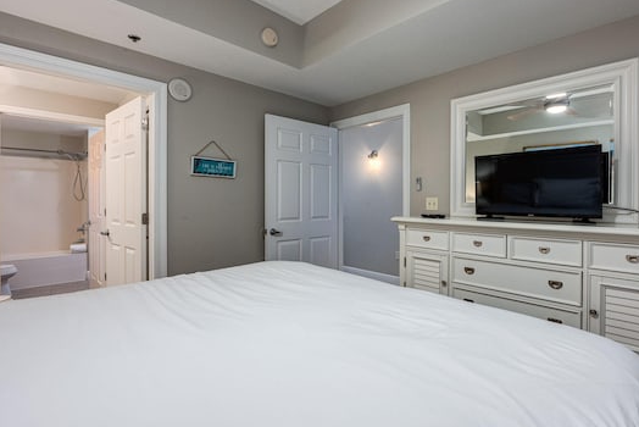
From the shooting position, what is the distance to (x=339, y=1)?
2.38 meters

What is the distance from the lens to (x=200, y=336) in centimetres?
100

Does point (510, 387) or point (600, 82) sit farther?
point (600, 82)

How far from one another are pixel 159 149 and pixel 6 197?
455 centimetres

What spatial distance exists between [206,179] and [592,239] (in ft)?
9.30

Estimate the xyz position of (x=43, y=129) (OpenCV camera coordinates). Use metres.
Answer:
(-4.18, -1.28, 5.13)

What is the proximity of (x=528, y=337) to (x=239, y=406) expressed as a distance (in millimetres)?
794

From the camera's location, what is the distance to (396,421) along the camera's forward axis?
0.58 m

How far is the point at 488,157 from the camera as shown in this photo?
2365mm

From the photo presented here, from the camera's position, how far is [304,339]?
3.07 ft

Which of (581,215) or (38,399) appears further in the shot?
(581,215)

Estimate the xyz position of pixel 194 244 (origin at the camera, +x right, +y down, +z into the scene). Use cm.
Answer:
(-107, 27, 285)

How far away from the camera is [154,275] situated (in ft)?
8.69

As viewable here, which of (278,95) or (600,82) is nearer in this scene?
(600,82)

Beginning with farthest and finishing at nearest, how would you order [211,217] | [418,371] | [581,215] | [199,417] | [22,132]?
[22,132] > [211,217] > [581,215] > [418,371] > [199,417]

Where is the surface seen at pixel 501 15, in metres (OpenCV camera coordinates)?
(1.11, -1.21, 1.83)

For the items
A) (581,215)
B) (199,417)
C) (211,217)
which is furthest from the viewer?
(211,217)

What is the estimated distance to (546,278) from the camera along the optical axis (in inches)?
70.3

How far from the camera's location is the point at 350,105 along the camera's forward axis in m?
3.60

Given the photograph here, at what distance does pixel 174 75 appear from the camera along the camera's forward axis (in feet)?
8.91

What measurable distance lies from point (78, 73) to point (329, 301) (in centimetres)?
240

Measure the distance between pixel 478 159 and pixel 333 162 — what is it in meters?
1.68

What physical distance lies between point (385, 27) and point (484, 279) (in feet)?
5.94
